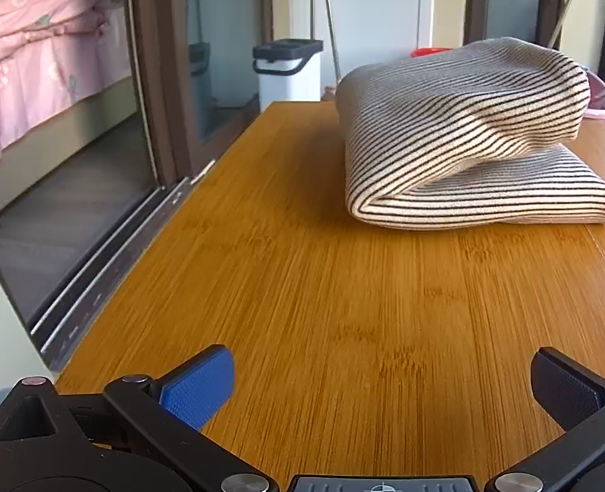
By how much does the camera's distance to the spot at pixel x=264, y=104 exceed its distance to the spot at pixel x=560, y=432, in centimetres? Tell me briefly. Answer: Approximately 141.3 centimetres.
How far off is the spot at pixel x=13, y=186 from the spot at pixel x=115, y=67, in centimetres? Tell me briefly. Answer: About 66.1 centimetres apart.
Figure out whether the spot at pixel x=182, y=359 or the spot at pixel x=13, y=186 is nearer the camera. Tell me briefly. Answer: I'd say the spot at pixel x=182, y=359.
